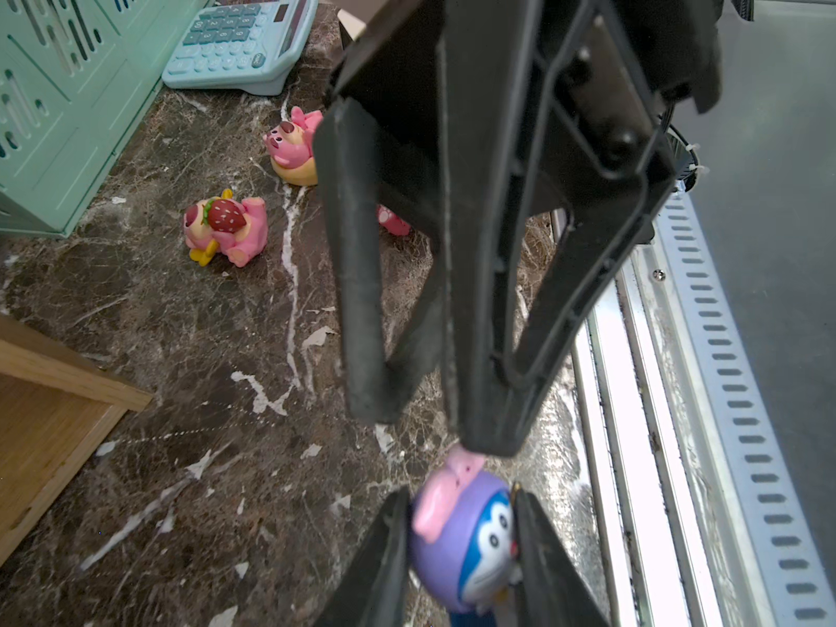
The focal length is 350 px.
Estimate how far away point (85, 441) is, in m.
0.20
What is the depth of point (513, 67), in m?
0.05
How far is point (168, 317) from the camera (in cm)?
24.9
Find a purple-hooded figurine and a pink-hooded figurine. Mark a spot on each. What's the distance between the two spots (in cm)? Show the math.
Purple-hooded figurine: at (462, 538), depth ≈ 7.7 cm
Pink-hooded figurine: at (288, 140), depth ≈ 27.9 cm
Gap in the image plane ≈ 22.2 cm
Depth gap = 27.9 - 7.7 = 20.2 cm
Total distance = √(gap in the image plane² + depth gap²) = √(22.2² + 20.2²) = 30.0 cm
